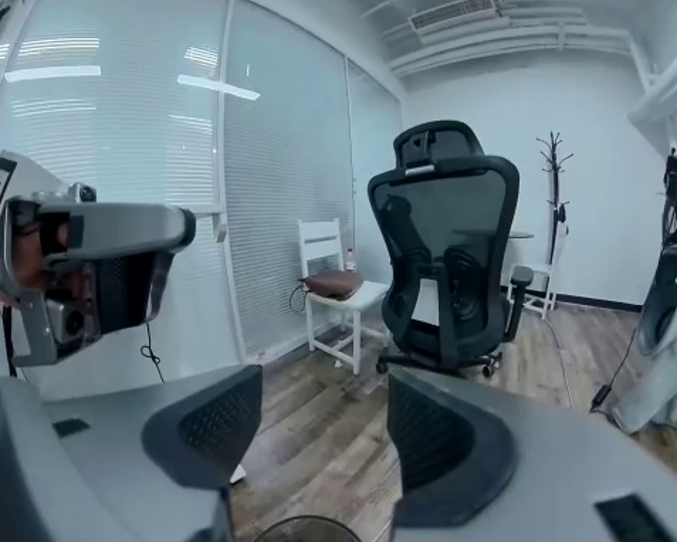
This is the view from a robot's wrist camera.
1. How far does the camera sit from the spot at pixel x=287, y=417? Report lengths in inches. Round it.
Looks like 34 in.
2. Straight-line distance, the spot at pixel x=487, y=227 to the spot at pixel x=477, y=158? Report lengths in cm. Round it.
Approximately 21 cm.
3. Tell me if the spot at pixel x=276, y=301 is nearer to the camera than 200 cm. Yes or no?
yes
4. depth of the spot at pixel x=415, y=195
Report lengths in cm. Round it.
The camera is 69 cm from the spot at pixel x=415, y=195.
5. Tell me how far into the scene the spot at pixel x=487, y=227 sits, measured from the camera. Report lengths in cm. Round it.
Its depth is about 57 cm.
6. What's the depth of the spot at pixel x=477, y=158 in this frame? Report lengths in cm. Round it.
Roughly 49 cm from the viewpoint.
